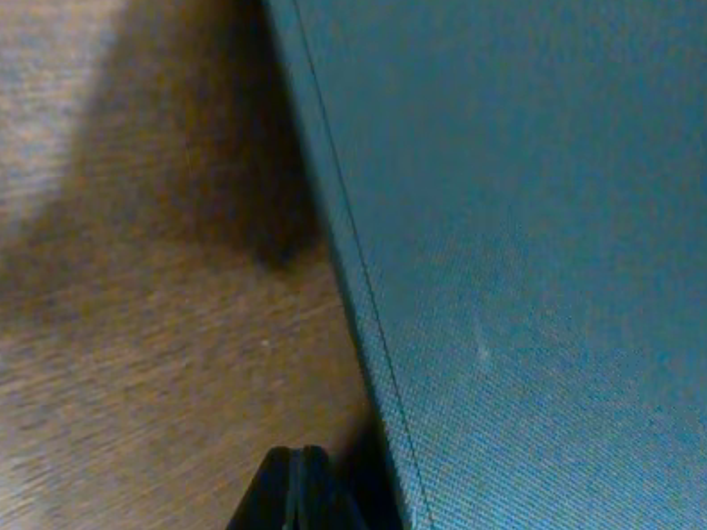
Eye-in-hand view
In this photo, of the spot at 315,254 and the spot at 290,63, the more distant one is the spot at 315,254.
Between the spot at 299,41 and the spot at 690,393, the one lying at greater depth is the spot at 690,393.
From the lens, the spot at 591,140 is about 13.6 centimetres away.
Relative to the camera, the spot at 606,341 sits at a depth of 13.2 centimetres.
Measured point to point, the spot at 606,341 and the spot at 299,41 are 9.2 centimetres apart.
From where the picture was taken, the spot at 311,29 is about 8.8 centimetres away.
In the real scene, the spot at 311,29 and the spot at 315,254 are separated by 5.2 centimetres, point to point.
